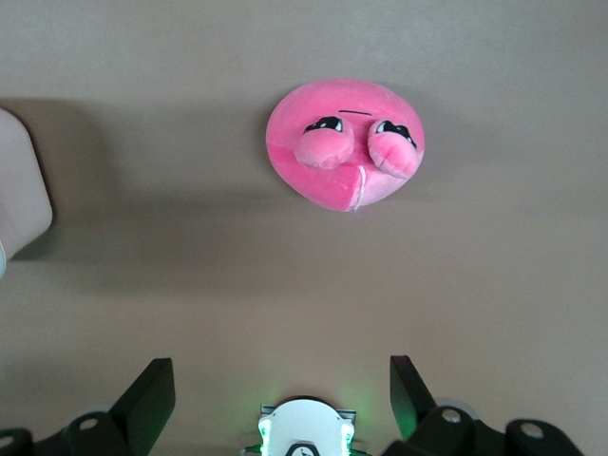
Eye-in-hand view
[request] Tell me the width of the toy @ (345, 138) in the real world. In metres, please.
[reply] about 0.160 m
[request] please estimate depth for the toy @ (345, 138)
In metres, please.
[reply] about 0.323 m
